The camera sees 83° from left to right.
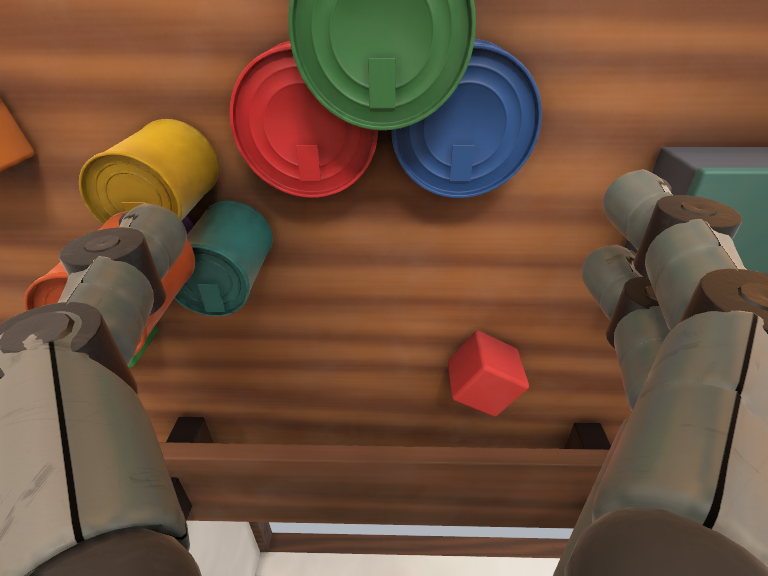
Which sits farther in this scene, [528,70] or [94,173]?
[528,70]

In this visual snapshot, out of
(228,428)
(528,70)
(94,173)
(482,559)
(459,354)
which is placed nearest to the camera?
(94,173)

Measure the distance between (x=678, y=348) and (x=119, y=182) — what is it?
28.4 centimetres

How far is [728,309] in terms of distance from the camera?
0.07 metres

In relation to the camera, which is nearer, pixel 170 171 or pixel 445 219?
pixel 170 171

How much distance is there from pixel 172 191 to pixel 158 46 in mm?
98

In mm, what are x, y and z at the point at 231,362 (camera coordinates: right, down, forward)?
(-153, 75, 433)

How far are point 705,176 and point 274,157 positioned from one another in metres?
0.26

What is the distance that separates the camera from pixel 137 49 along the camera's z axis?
271mm

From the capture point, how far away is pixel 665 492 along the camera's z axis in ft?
0.14

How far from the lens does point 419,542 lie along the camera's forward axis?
228.1cm

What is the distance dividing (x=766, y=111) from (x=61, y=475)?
397 millimetres

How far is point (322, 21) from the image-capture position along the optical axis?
212mm

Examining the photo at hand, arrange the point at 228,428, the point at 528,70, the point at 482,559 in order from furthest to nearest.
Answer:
the point at 482,559 > the point at 228,428 > the point at 528,70

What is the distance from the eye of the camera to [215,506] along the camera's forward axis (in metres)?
0.46

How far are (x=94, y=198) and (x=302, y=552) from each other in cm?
246.0

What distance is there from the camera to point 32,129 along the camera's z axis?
0.30 meters

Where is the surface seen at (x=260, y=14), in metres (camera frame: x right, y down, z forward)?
(-0.074, -0.164, 0.259)

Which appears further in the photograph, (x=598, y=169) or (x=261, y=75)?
(x=598, y=169)

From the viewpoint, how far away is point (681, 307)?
77mm

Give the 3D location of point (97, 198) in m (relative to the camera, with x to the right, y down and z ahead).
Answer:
(-0.172, -0.054, 0.259)

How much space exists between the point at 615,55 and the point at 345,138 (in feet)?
0.57

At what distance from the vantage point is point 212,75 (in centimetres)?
27.9
